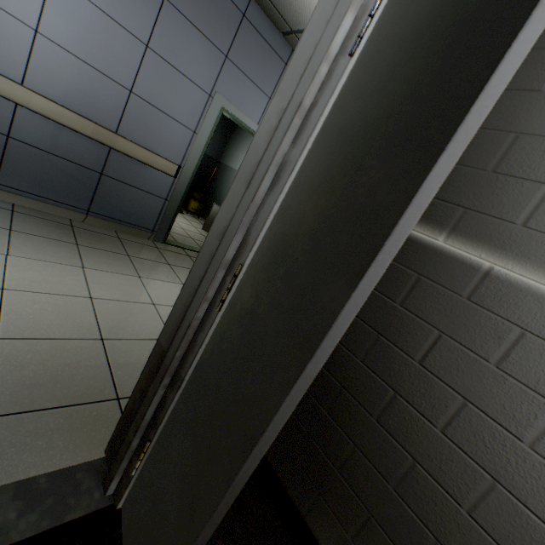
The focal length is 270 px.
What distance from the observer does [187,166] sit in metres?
3.76

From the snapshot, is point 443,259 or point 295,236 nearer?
point 295,236

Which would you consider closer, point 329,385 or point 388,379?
point 388,379

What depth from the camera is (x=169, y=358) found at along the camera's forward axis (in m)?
0.94

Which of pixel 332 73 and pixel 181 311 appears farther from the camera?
pixel 181 311

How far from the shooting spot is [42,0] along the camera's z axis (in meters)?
2.38

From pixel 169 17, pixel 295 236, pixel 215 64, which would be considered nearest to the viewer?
pixel 295 236

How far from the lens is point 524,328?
98 cm

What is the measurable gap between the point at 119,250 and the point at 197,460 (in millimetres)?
2953

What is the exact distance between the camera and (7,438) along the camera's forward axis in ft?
3.58

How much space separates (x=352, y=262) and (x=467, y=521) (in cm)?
116

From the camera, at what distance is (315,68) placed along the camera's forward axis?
726 millimetres

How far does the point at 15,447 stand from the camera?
108 centimetres

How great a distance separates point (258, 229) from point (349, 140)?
33cm

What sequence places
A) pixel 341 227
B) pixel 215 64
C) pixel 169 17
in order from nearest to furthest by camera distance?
1. pixel 341 227
2. pixel 169 17
3. pixel 215 64

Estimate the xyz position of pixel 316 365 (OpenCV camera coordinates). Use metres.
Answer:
(0.09, 0.20, 0.57)

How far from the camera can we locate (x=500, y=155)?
1122 mm

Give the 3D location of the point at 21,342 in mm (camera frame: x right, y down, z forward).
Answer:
(-1375, 385, 1494)

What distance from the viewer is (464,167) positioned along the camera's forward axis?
1.20 m

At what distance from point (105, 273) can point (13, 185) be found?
4.92 ft

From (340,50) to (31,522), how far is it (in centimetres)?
175

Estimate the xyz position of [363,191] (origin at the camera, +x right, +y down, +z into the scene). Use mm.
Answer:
(188, -169, 566)

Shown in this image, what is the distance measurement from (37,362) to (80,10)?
10.4 ft
